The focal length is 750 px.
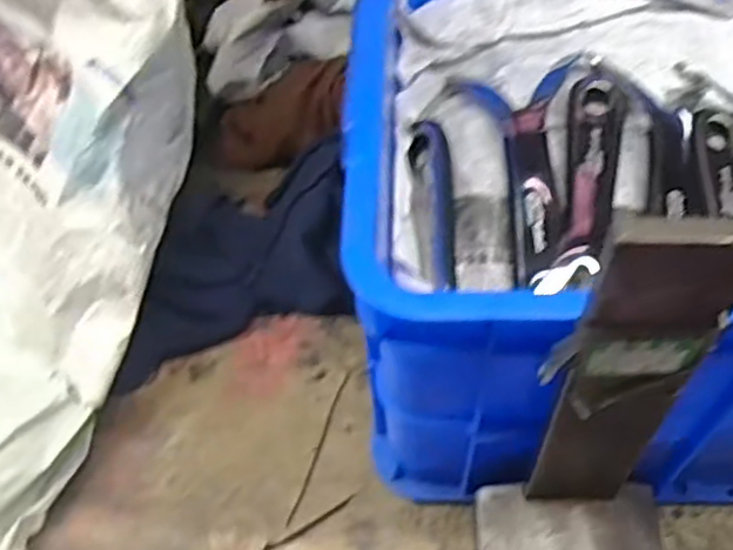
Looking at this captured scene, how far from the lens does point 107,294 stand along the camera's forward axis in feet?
1.518

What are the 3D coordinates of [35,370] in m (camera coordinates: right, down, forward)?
(-0.196, 0.059, 0.470)

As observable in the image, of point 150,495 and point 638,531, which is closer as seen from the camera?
point 638,531

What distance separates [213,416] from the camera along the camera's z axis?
0.486 meters

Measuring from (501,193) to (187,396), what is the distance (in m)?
0.238

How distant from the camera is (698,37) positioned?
53.7 centimetres

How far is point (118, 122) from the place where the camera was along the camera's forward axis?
18.01 inches

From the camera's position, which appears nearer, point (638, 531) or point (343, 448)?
point (638, 531)

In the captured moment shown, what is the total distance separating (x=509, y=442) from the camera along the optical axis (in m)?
0.377

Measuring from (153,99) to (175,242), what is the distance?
9.9cm

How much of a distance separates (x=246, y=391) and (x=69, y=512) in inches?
4.86

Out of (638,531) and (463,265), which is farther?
(463,265)

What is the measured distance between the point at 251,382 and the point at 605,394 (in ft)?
0.880

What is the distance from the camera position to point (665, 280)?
0.234 m

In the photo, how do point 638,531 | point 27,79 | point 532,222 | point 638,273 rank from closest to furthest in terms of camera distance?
point 638,273 → point 638,531 → point 532,222 → point 27,79

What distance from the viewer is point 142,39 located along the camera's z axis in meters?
0.454

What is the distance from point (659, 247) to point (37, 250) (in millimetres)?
371

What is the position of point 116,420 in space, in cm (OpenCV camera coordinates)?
(-15.6, 9.3, 48.6)

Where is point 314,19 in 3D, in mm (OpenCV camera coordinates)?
(-37, -190, 599)

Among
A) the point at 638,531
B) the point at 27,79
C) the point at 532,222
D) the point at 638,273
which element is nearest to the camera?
the point at 638,273

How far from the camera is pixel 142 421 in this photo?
1.589 ft

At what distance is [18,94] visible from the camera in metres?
0.498

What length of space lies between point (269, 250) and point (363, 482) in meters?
0.172
